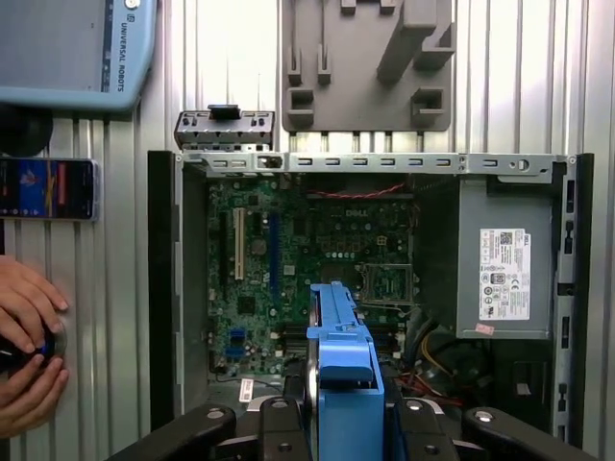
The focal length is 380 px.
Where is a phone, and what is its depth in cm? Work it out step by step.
Pixel: (39, 187)
Edges: (48, 219), (49, 159)
Apparent size = sqrt((49 - 48)^2 + (219 - 159)^2) = 60 px
True size ≈ 7.6 cm
Depth = focal length * true size / apparent size = 380 * 7.6 / 60 = 48.1 cm
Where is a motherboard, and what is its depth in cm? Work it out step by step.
Pixel: (281, 237)
Edges: (208, 275), (412, 275)
Apparent size = 412 - 208 = 204 px
True size ≈ 24.6 cm
Depth = focal length * true size / apparent size = 380 * 24.6 / 204 = 45.8 cm
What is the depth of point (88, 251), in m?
0.486
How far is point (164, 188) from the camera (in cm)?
30.8
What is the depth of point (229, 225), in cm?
46.0
